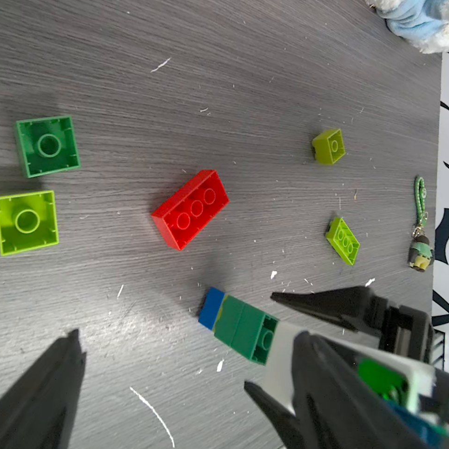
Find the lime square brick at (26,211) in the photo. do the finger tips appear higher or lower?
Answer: lower
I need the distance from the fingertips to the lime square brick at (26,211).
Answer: 0.131 m
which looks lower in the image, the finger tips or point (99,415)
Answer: point (99,415)
